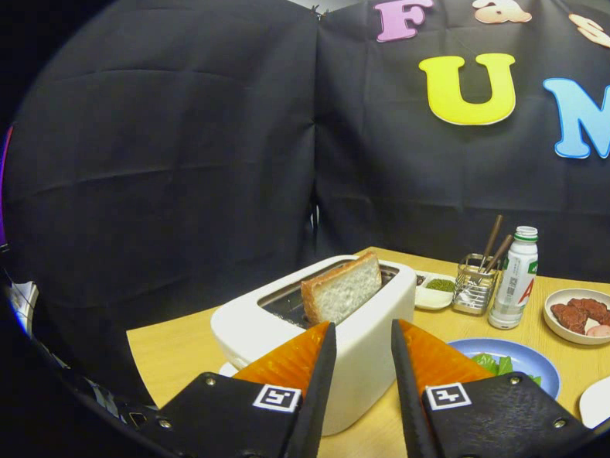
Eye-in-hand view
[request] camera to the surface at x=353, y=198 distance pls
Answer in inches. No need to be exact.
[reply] 33 in.
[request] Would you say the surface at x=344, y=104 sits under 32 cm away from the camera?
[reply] No.
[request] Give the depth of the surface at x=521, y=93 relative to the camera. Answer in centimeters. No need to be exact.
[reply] 37 cm.
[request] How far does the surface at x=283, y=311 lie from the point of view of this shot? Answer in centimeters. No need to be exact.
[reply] 22 cm.
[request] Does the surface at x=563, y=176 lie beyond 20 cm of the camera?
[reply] Yes.
